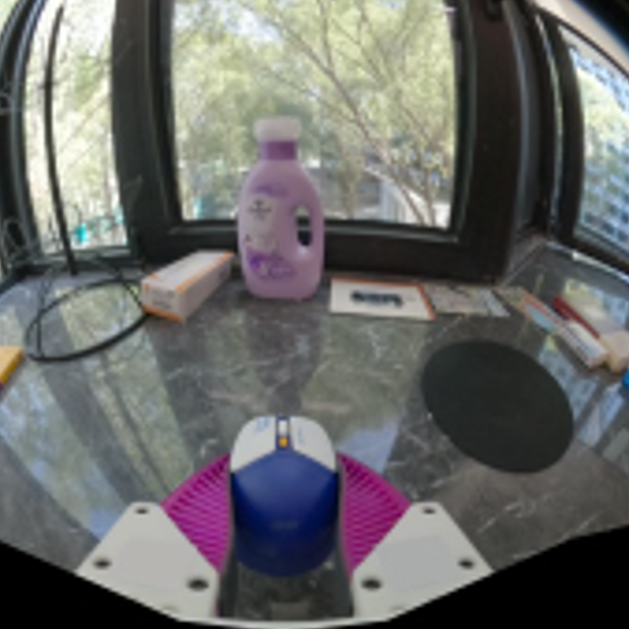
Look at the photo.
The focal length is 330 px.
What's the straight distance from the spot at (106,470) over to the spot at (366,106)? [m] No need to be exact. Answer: Just about 0.63 m.
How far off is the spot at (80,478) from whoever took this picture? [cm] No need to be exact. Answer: Looks like 21 cm.
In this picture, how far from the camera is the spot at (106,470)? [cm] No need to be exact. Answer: Around 23 cm.
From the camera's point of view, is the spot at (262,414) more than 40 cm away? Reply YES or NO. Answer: NO
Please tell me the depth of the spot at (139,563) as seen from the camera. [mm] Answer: Approximately 56 mm.
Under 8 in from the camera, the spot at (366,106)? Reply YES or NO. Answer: NO
